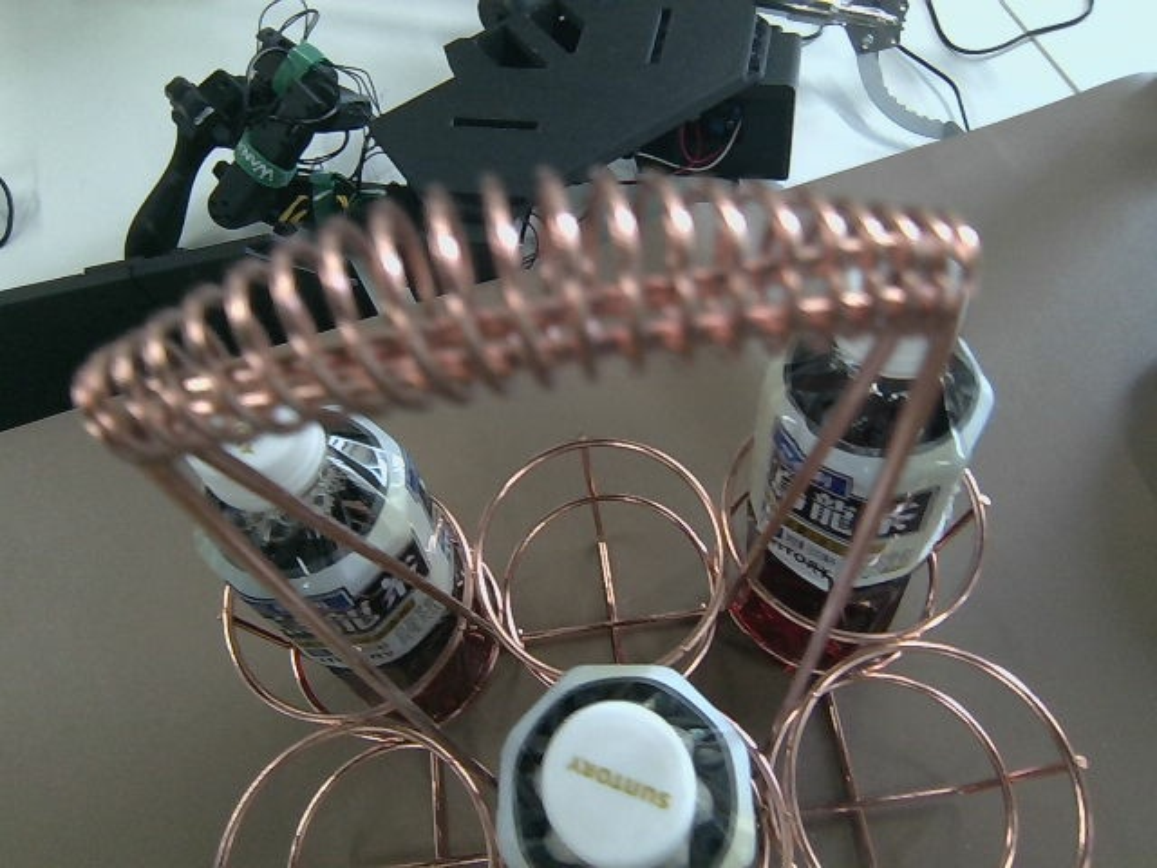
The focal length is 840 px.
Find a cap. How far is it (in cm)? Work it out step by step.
Location: (620, 782)
Edges: (541, 784), (695, 784)
Size in pixels = 695 - 541 = 154 px
Actual size ~ 3.0 cm
Depth = focal length * actual size / size in pixels = 840 * 3.0 / 154 = 16.4 cm
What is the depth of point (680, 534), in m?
0.409
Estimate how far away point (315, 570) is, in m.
0.228
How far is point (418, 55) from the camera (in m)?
0.716
